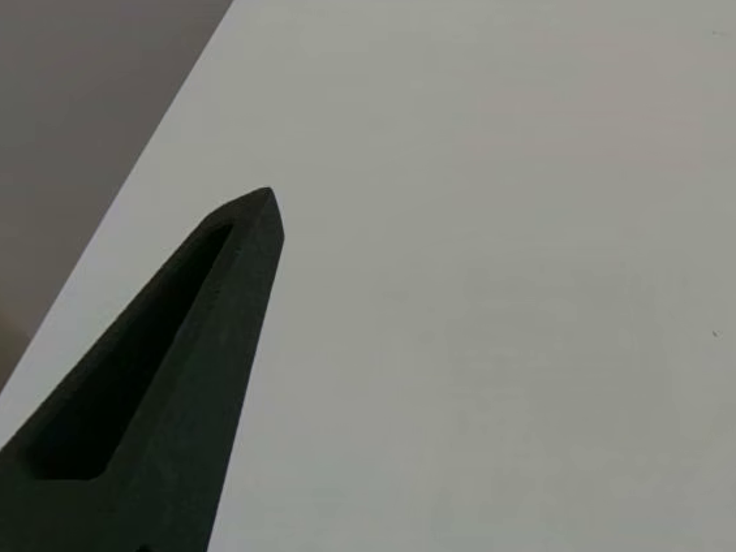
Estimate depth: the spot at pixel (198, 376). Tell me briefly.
The camera sees the spot at pixel (198, 376) at a depth of 92 mm.

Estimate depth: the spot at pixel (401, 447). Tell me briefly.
The camera sees the spot at pixel (401, 447) at a depth of 348 mm.

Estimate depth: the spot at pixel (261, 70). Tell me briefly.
The camera sees the spot at pixel (261, 70) at a depth of 597 mm.

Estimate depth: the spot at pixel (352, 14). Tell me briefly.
The camera sees the spot at pixel (352, 14) at a depth of 640 mm.

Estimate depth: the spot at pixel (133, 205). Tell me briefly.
The camera sees the spot at pixel (133, 205) at a depth of 503 mm.

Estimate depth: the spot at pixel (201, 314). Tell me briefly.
The camera sees the spot at pixel (201, 314) at a depth of 96 mm.

